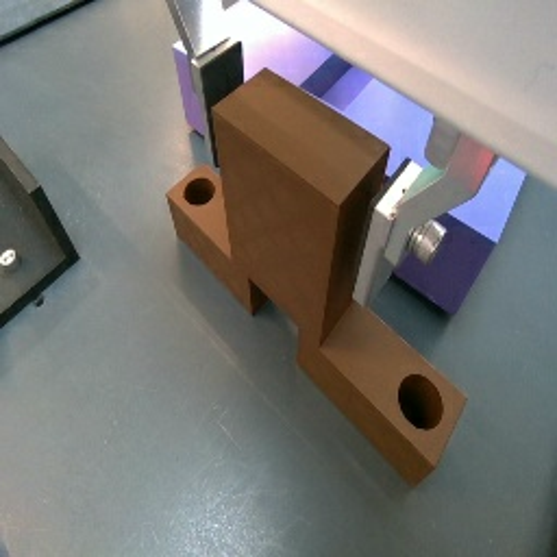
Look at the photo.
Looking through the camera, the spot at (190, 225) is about 8 inches away.
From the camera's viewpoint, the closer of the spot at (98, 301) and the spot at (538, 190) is the spot at (98, 301).
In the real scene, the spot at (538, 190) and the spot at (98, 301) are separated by 12 inches, point to point.
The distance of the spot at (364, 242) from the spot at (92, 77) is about 13 inches.
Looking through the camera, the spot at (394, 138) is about 8 inches away.
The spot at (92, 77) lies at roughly 13 inches from the camera.
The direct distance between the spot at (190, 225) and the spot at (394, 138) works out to 5 inches.
